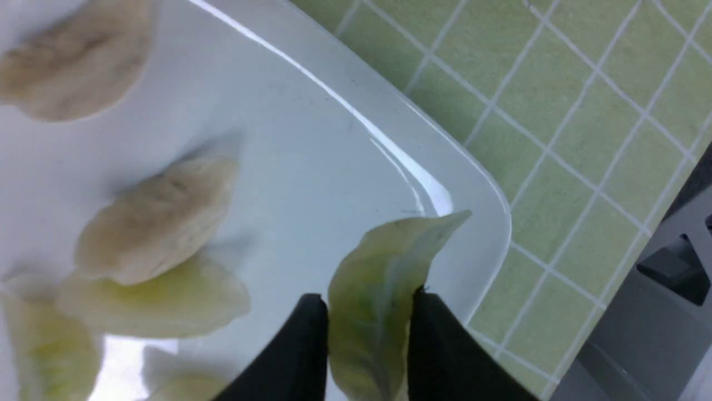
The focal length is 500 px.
is the camera less than 10 cm away from the plate at [456, 184] Answer: no
Estimate how far from the lens the point at [474, 342] is. (Unit: cm) Use a full sentence. Answer: The point at [474, 342] appears at a camera distance of 9.2 cm.
Depth-wise, the point at [41, 116] or the point at [399, 288]: which comes first? Use a full sentence. Answer: Looking at the point at [41, 116] and the point at [399, 288], the camera sits closer to the point at [399, 288].
Is the point at [347, 39] or is the point at [60, 98] the farther one from the camera? Use a full sentence. Answer: Comparing how far the point at [347, 39] and the point at [60, 98] are from the camera, the farther is the point at [347, 39].
The point at [436, 187] — depth, in cm? Answer in a sentence. Answer: The camera's distance to the point at [436, 187] comes out to 21.0 cm.
